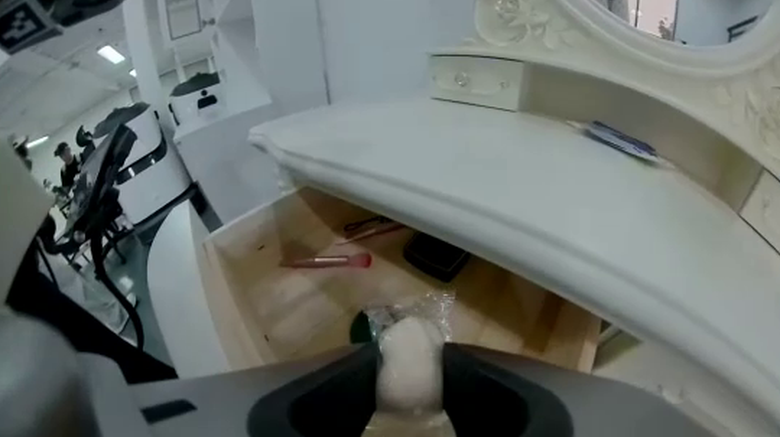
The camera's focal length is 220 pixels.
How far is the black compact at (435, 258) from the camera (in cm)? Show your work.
Real size ~ 6.6 cm
Edges: (406, 245), (460, 269)
Apparent size = sqrt((460 - 406)**2 + (269 - 245)**2) = 59 px
Depth = focal length * real size / apparent size = 220 * 6.6 / 59 = 24.6 cm
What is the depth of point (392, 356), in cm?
9.6
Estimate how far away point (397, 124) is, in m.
0.220
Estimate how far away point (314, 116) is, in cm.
29.5
